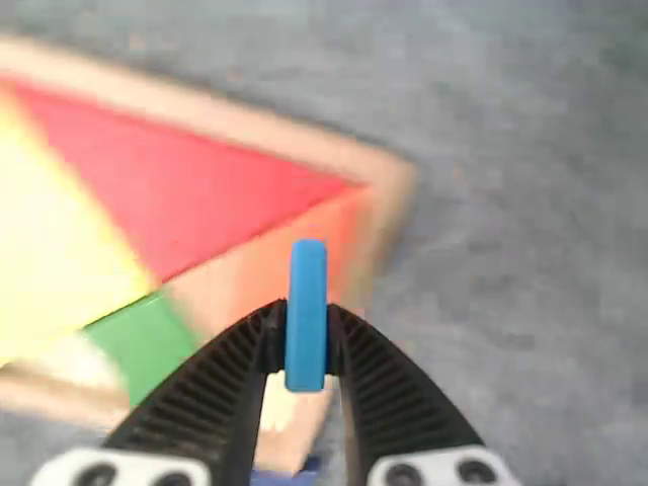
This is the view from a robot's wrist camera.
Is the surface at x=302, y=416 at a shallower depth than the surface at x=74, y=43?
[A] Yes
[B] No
[B] No
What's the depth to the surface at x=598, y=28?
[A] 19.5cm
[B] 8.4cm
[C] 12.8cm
[C] 12.8cm
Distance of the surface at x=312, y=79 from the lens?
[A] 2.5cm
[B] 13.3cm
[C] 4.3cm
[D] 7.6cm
[B] 13.3cm
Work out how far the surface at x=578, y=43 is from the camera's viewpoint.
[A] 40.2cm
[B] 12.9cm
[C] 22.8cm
[B] 12.9cm
